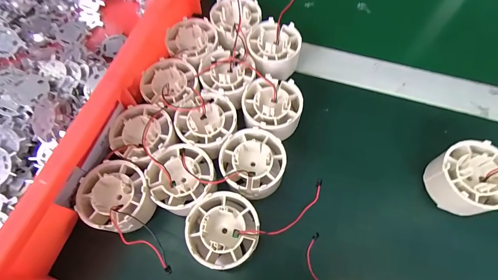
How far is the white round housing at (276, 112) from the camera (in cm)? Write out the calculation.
Opposite edges: (281, 81), (281, 140)
True span ≈ 5.4 cm
Apparent span = 140 − 81 = 59 px
Focal length ≈ 280 px
Depth = focal length × true span / apparent span = 280 × 5.4 / 59 = 25.6 cm
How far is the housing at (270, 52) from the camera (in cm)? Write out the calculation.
Opposite edges: (272, 17), (272, 77)
True span ≈ 6.1 cm
Apparent span = 77 − 17 = 60 px
Depth = focal length × true span / apparent span = 280 × 6.1 / 60 = 28.5 cm
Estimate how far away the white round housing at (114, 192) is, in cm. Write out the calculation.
Opposite edges: (74, 205), (156, 205)
True span ≈ 6.4 cm
Apparent span = 156 − 74 = 82 px
Depth = focal length × true span / apparent span = 280 × 6.4 / 82 = 21.9 cm
